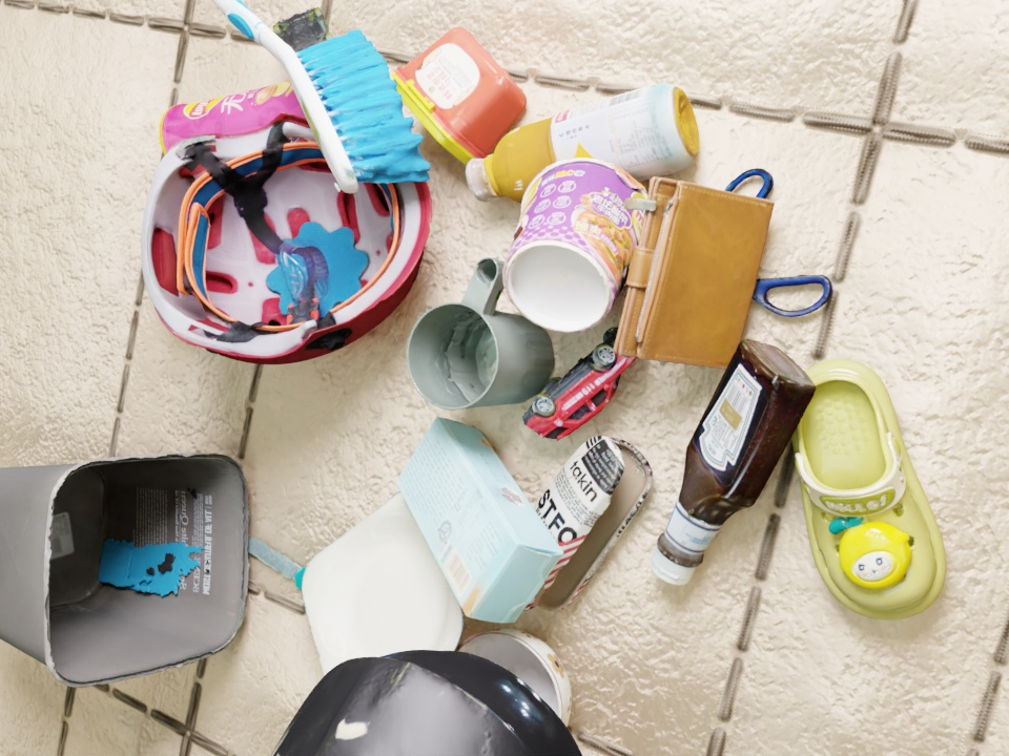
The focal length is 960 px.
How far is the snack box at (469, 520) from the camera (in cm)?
78.4
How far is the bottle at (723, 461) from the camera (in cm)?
72.3
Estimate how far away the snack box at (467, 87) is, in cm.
80.8
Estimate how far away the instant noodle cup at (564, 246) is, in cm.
73.0
